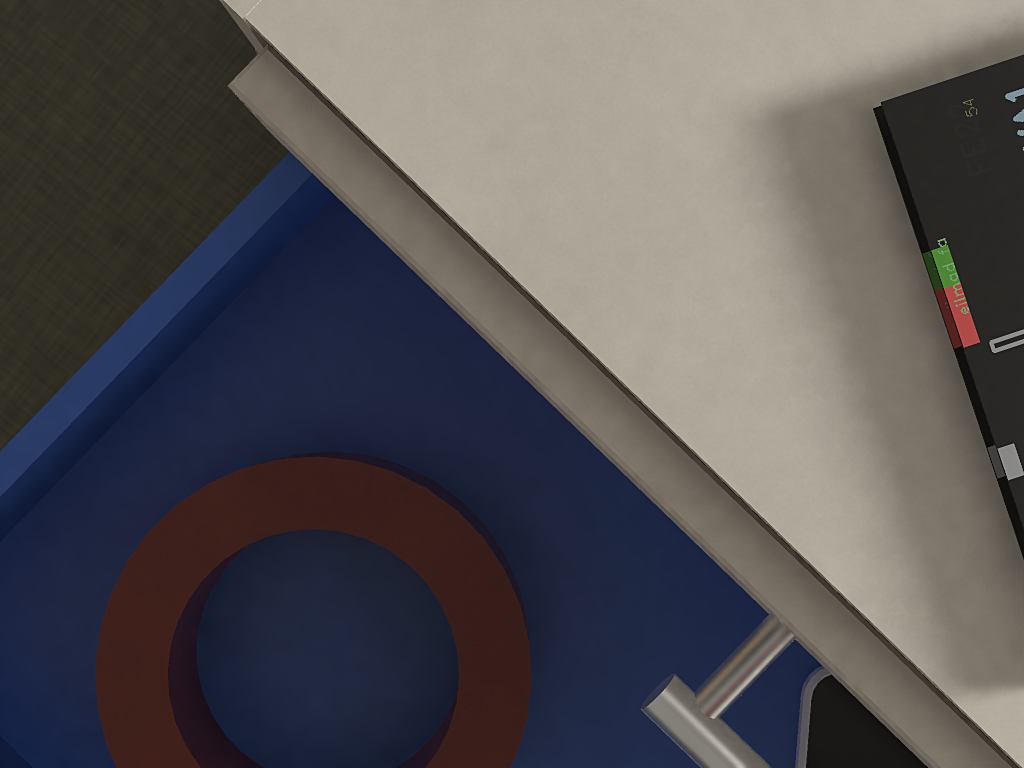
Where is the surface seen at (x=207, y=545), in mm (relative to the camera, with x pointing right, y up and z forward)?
(-79, -42, 527)

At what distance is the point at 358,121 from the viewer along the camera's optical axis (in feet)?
1.314

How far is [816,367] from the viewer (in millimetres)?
400

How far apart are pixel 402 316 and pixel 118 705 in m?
0.134

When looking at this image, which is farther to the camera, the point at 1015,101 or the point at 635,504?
the point at 635,504

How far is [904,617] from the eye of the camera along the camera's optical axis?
1.313ft

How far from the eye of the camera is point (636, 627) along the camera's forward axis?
575 millimetres

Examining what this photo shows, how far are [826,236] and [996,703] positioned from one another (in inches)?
3.88

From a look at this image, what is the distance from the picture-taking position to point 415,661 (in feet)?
1.885

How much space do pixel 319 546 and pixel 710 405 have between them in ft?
0.664

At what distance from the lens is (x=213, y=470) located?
575mm

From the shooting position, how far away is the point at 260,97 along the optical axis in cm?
41.2

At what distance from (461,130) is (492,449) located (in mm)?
187

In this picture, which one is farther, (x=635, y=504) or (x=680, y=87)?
(x=635, y=504)

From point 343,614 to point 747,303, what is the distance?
0.703 ft

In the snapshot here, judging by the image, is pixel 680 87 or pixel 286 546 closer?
pixel 680 87

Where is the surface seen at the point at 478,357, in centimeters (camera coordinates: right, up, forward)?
(-1.0, 0.8, 57.5)

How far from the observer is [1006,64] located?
391mm

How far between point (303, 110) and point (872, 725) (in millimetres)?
260

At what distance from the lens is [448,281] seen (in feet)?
1.350

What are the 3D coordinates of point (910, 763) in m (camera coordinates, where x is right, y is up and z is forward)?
(0.112, -0.106, 0.566)
